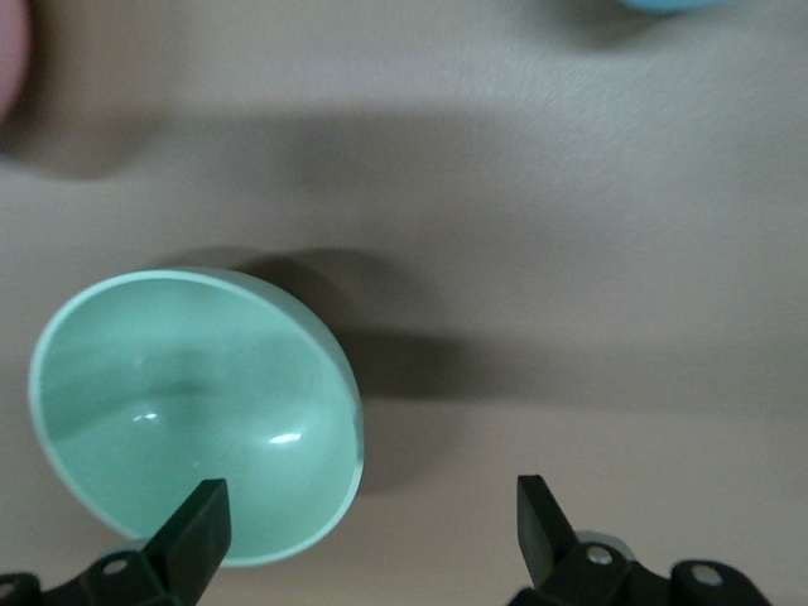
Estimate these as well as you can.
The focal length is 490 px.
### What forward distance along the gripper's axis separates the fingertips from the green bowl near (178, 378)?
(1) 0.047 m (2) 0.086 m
(2) 0.086 m

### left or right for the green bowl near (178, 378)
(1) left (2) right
(1) left

